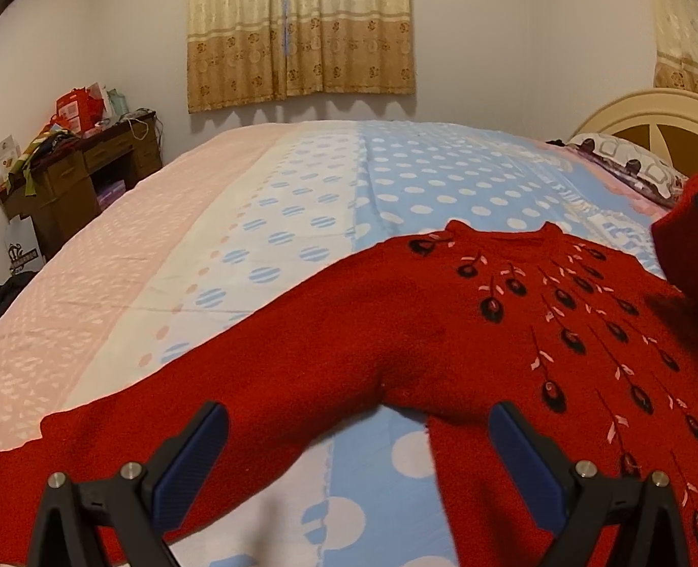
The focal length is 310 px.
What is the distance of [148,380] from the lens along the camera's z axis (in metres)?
0.187

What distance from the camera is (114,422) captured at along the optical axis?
0.151 m

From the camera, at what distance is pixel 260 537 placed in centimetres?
10.9

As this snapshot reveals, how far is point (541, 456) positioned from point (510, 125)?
7.896ft

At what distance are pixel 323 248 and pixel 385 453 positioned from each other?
0.746 ft

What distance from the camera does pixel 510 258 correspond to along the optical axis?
1.012ft

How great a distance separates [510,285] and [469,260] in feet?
0.168

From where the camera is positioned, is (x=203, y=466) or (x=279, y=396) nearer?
(x=203, y=466)

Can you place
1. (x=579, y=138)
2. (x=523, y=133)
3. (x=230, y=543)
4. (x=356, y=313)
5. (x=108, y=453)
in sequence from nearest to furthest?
(x=230, y=543) → (x=108, y=453) → (x=356, y=313) → (x=579, y=138) → (x=523, y=133)

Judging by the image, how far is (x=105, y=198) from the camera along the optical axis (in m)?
1.371

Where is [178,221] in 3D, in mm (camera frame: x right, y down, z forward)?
(-252, -97, 407)

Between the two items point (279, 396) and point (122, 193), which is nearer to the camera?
point (279, 396)

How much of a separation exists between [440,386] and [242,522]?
13.3 centimetres

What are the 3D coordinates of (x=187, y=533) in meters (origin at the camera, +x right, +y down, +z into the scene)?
(-0.085, 0.124, 0.104)

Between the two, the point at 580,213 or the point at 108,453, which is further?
the point at 580,213

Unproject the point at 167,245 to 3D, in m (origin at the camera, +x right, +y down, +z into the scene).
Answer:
(-0.233, -0.055, 0.353)

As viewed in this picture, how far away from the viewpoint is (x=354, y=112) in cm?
186.0

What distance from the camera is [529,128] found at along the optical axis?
5.967 feet

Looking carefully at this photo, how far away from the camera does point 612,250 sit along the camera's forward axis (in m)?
0.321

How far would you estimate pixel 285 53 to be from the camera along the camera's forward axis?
1.543 m

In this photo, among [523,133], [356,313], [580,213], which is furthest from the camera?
[523,133]

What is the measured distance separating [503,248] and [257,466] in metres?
0.320

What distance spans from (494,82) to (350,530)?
2389 millimetres
